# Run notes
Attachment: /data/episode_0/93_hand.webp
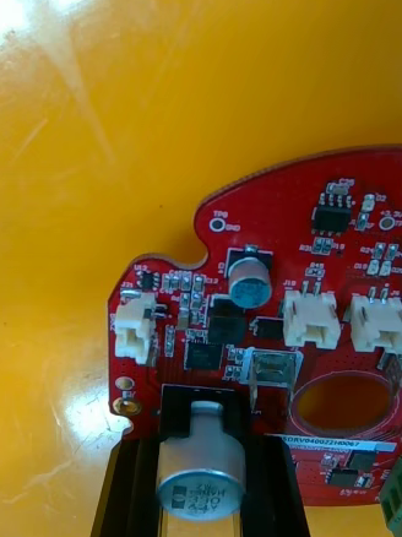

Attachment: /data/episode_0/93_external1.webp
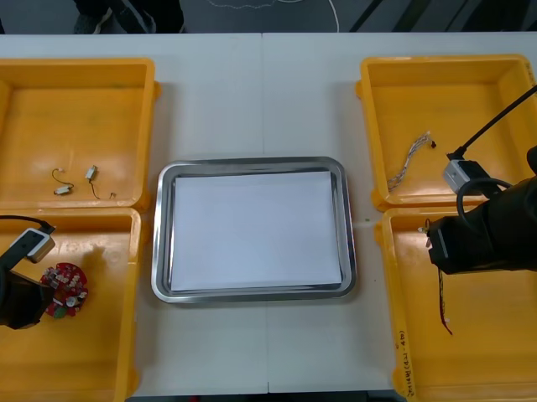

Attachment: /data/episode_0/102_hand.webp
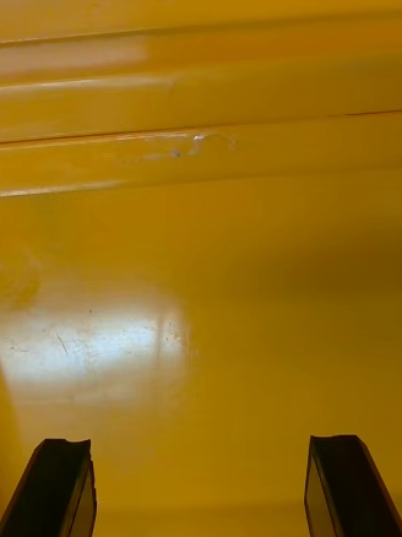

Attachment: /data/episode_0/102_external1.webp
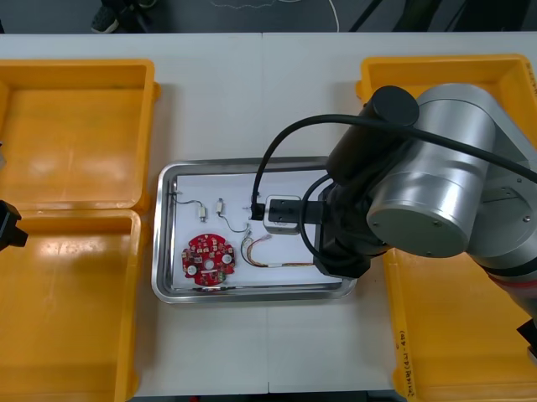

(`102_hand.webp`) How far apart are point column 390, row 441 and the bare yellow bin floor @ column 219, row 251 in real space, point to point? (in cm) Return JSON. {"result_cm": 15.3}
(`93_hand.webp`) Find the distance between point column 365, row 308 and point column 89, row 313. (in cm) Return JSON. {"result_cm": 5.3}
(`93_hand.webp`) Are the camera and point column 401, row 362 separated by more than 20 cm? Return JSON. {"result": false}
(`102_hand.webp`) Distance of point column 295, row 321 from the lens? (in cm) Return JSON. {"result_cm": 23.0}
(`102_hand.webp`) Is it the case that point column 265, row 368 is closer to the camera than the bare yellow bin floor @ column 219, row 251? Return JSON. {"result": false}
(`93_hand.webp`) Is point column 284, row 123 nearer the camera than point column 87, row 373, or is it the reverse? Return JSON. {"result": "point column 284, row 123"}
